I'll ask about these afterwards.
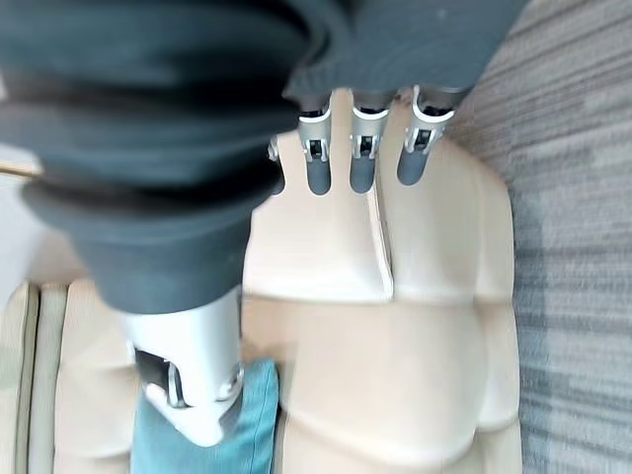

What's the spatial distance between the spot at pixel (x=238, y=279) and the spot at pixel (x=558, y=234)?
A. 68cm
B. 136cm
A. 68cm
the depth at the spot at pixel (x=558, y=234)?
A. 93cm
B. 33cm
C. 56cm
C. 56cm
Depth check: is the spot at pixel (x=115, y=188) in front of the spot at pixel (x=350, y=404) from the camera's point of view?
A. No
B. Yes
B. Yes
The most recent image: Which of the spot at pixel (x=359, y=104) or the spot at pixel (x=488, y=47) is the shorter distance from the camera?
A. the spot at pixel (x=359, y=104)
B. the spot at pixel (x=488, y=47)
B. the spot at pixel (x=488, y=47)
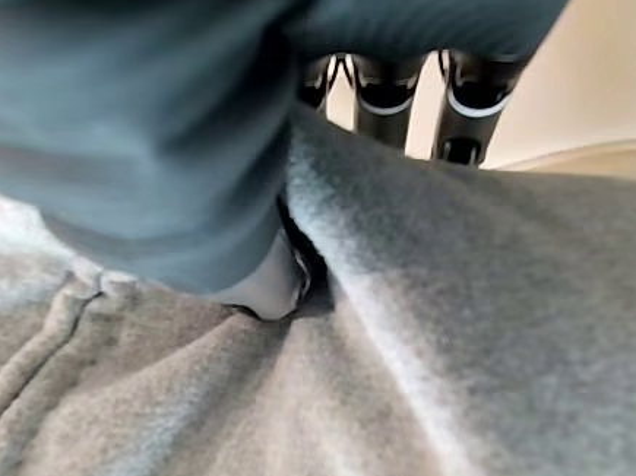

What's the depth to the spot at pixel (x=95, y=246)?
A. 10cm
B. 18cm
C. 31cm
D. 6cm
D. 6cm
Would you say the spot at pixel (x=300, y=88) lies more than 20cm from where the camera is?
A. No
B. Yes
A. No
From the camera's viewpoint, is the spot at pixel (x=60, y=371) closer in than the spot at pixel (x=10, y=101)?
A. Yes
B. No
B. No
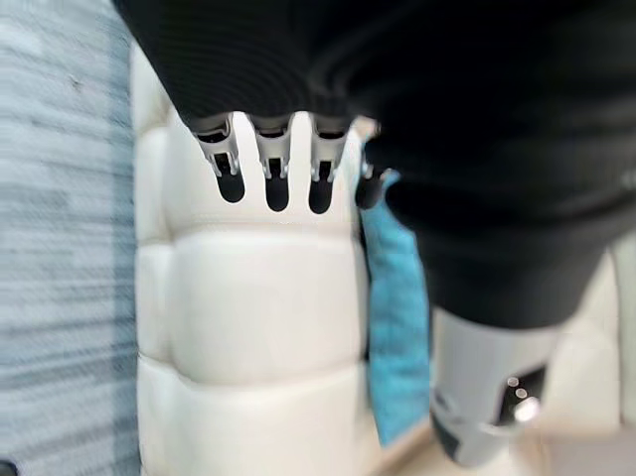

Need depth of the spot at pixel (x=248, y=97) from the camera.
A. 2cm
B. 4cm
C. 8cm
C. 8cm
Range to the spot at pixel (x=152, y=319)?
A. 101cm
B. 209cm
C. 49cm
C. 49cm
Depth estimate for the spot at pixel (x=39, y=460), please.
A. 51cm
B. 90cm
A. 51cm
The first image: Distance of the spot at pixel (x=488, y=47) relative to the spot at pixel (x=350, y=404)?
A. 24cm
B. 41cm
B. 41cm
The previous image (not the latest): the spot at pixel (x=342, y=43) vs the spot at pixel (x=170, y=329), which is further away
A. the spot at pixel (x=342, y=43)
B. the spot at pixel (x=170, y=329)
B. the spot at pixel (x=170, y=329)
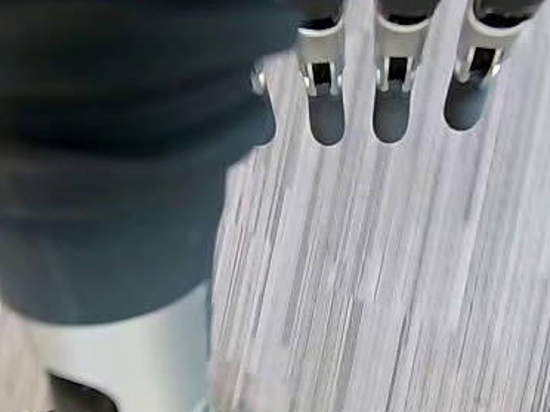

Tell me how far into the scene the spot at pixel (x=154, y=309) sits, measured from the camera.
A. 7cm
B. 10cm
A. 7cm
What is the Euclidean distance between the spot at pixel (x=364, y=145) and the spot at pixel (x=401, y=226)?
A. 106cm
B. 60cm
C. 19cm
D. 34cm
C. 19cm
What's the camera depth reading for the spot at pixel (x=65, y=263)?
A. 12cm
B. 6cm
B. 6cm
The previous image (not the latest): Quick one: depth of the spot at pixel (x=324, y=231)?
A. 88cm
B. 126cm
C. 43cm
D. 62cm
C. 43cm
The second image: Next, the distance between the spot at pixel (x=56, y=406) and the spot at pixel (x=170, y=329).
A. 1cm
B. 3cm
B. 3cm
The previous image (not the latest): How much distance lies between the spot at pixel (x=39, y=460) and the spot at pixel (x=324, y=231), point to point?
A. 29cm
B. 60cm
B. 60cm
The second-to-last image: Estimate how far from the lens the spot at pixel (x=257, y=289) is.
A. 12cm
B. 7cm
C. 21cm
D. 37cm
D. 37cm
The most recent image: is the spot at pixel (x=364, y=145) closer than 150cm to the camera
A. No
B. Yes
B. Yes
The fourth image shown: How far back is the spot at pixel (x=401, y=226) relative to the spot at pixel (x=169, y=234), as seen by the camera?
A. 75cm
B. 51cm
A. 75cm
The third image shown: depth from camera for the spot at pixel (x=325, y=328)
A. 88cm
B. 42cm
B. 42cm
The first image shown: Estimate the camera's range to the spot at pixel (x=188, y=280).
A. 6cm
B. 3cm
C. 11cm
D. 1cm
A. 6cm
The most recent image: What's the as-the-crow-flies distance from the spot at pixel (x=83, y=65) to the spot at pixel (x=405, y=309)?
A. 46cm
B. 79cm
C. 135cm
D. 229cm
B. 79cm
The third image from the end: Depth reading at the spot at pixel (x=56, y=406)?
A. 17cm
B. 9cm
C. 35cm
B. 9cm
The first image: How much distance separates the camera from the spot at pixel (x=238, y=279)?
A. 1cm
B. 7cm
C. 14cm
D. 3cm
B. 7cm
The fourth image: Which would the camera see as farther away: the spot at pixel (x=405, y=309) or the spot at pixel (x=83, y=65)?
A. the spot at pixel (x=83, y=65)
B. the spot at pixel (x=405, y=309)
B. the spot at pixel (x=405, y=309)
